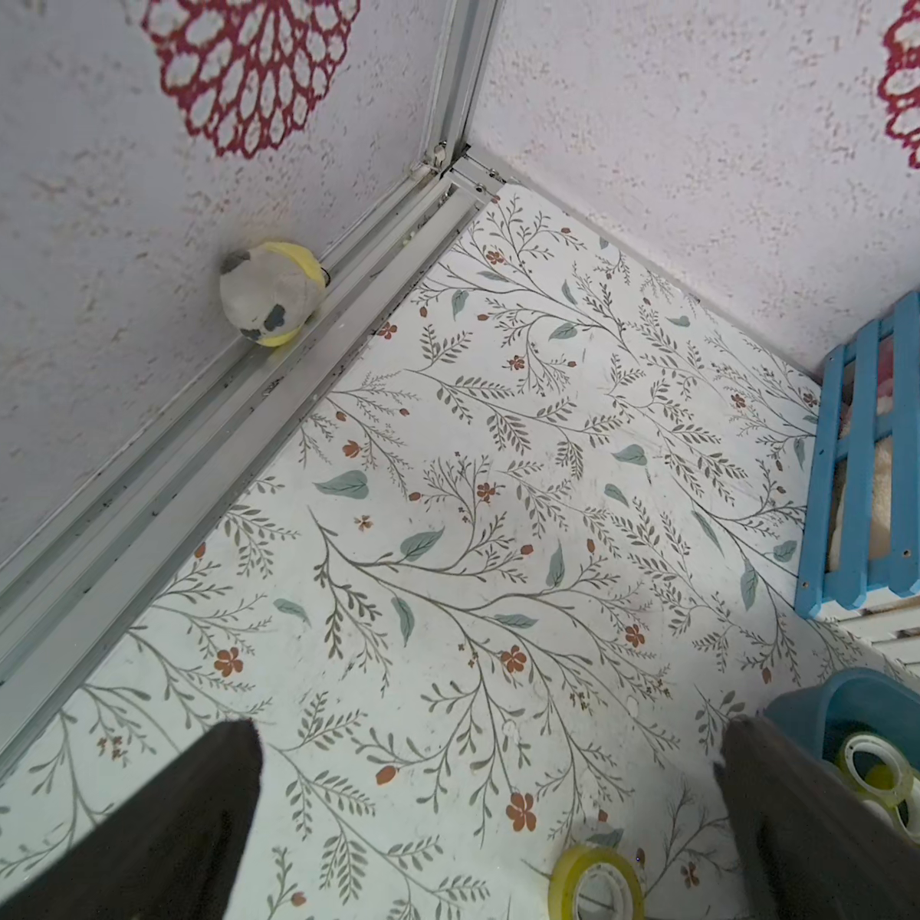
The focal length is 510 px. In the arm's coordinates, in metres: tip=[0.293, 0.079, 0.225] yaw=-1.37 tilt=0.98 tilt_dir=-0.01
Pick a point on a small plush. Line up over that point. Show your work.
Small plush: pixel (271, 294)
Going straight down, the gripper lands at: (387, 745)
Error right in the picture ~ -0.104 m
Error up in the picture ~ 0.252 m
Picture right, in the arm's axes = (cos(yaw), sin(yaw)) = (cos(-1.37), sin(-1.37)) = (0.199, -0.980)
Picture up, in the arm's axes = (-sin(yaw), cos(yaw)) = (0.980, 0.199)
Move = error right * picture right + error up * picture up = -0.104 * (0.199, -0.980) + 0.252 * (0.980, 0.199) = (0.226, 0.152) m
New position = tip + move = (0.293, 0.079) + (0.226, 0.152) = (0.519, 0.231) m
Distance to move = sqrt(0.226**2 + 0.152**2) = 0.272 m
Lined up to begin with (within 0.02 m)? 0.272 >= 0.02, so no
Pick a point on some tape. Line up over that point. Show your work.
Tape: pixel (563, 874)
Going straight down, the gripper lands at: (387, 745)
Error right in the picture ~ 0.098 m
Error up in the picture ~ -0.057 m
Picture right, in the arm's axes = (cos(yaw), sin(yaw)) = (cos(-1.37), sin(-1.37)) = (0.199, -0.980)
Picture up, in the arm's axes = (-sin(yaw), cos(yaw)) = (0.980, 0.199)
Move = error right * picture right + error up * picture up = 0.098 * (0.199, -0.980) + (-0.057) * (0.980, 0.199) = (-0.036, -0.107) m
New position = tip + move = (0.293, 0.079) + (-0.036, -0.107) = (0.257, -0.028) m
Distance to move = sqrt((-0.036)**2 + (-0.107)**2) = 0.113 m
Lined up to begin with (within 0.02 m)? 0.113 >= 0.02, so no
